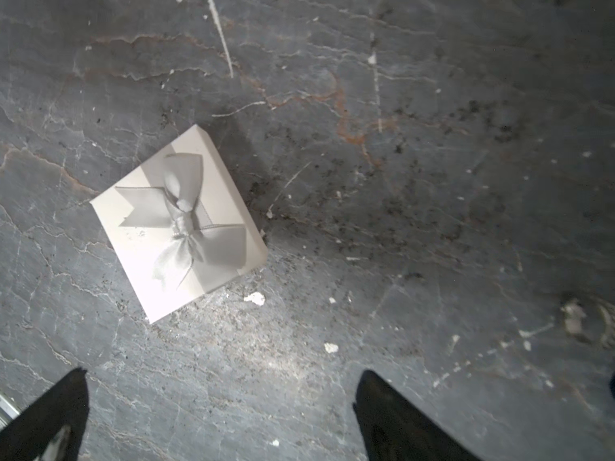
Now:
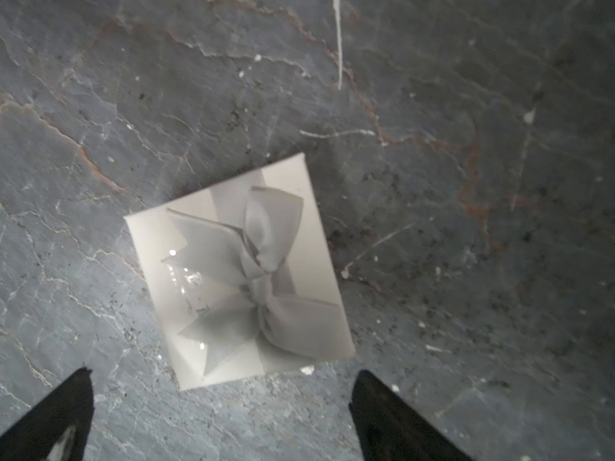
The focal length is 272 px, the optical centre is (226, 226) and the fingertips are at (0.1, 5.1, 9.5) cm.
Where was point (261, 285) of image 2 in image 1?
[183, 222]
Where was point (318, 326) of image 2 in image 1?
[230, 242]
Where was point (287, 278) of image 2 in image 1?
[204, 214]
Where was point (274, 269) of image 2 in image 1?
[190, 209]
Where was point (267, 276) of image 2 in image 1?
[185, 215]
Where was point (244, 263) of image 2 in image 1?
[169, 210]
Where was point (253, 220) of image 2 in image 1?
[167, 178]
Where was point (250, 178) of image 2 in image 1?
[165, 150]
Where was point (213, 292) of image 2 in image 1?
[155, 238]
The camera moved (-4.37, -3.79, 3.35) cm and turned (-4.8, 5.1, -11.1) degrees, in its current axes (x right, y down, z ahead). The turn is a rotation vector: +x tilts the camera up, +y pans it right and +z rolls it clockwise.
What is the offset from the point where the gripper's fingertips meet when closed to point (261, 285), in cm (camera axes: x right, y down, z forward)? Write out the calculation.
In image 1: (183, 222)
Lens distortion: small
Corrected for the turn = (183, 222) rotated by (4.8, -5.1, 11.1) degrees = (161, 188)
Shift in x = 161 - 261 = -100 px
Pixels from centre = 161 - 226 = -65 px
Depth = (focal length * move right - pixels from centre * move ahead) / shift = (272 * (-4.37) - (-65) * 3.35) / (-100) = (-1188.64 - (-217.75)) / (-100) = -970.89 / (-100) = 9.7 cm
Right of the camera = (x - centre x) * depth / focal length = (261 - 226) * 9.7 / 272 = 1.2 cm
Down from the camera = (y - centre y) * depth / focal length = (285 - 226) * 9.7 / 272 = 2.1 cm
From the fingertips = (right, down, depth) - fingertips = (1.2, 2.1, 9.7) - (0.1, 5.1, 9.5) = (1.1, -3.0, 0.2) cm
Between the fingers? no
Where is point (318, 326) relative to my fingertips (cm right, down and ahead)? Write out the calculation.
In image 1: (230, 242)
Lens distortion: small
Corrected for the turn = (230, 242) rotated by (4.8, -5.1, 11.1) degrees = (205, 217)
Shift in x = 205 - 318 = -113 px
Pixels from centre = 205 - 226 = -21 px
Depth = (focal length * move right - pixels from centre * move ahead) / shift = (272 * (-4.37) - (-21) * 3.35) / (-113) = (-1188.64 - (-70.35)) / (-113) = -1118.29 / (-113) = 9.9 cm
Right of the camera ~ 3.4 cm
Down from the camera ~ 3.4 cm
From the fingertips = (right, down, depth) - fingertips = (3.4, 3.4, 9.9) - (0.1, 5.1, 9.5) = (3.3, -1.7, 0.4) cm
Between the fingers? maybe
